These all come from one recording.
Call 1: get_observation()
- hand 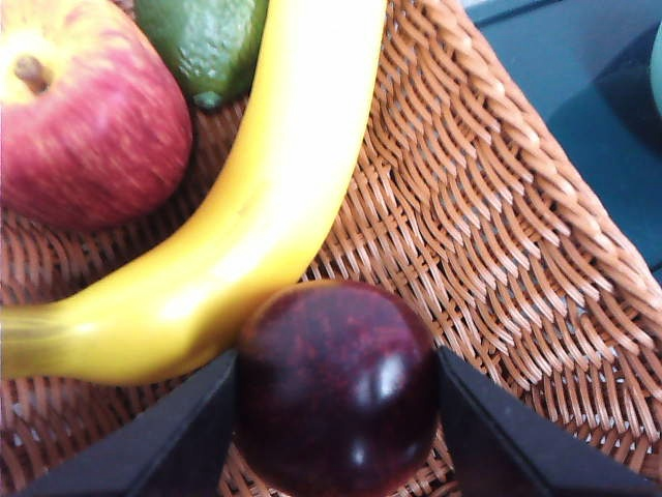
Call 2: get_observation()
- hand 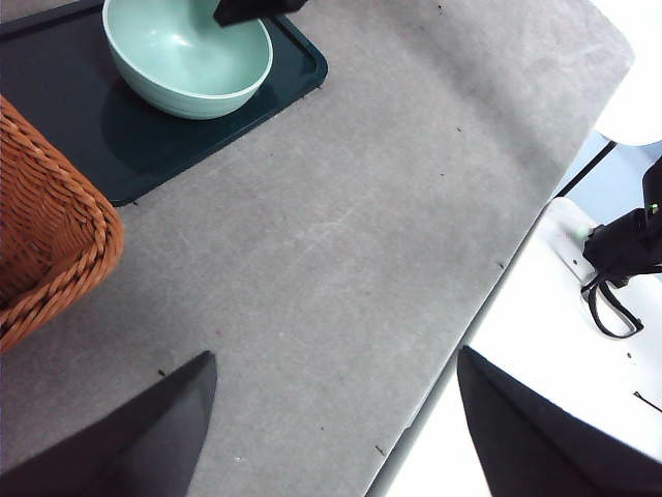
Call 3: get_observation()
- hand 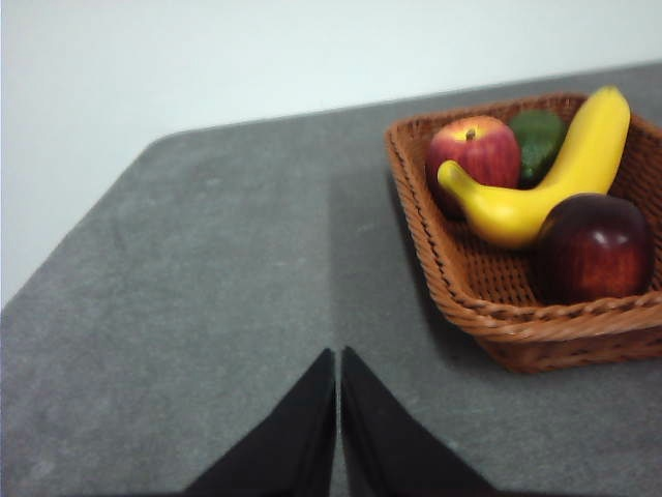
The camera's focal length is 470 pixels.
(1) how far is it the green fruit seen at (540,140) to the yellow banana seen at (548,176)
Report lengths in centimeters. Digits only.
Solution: 5.1
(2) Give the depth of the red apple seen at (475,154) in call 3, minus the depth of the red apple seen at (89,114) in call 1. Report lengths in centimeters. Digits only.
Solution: 19.8
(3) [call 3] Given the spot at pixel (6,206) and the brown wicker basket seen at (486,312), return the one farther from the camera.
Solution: spot at pixel (6,206)
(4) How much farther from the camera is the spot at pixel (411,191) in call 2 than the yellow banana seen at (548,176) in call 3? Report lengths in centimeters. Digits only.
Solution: 12.4
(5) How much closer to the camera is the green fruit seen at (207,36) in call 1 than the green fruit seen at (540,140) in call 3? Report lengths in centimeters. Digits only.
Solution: 20.2
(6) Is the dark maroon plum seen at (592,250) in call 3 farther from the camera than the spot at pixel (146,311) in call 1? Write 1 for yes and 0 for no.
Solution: 1
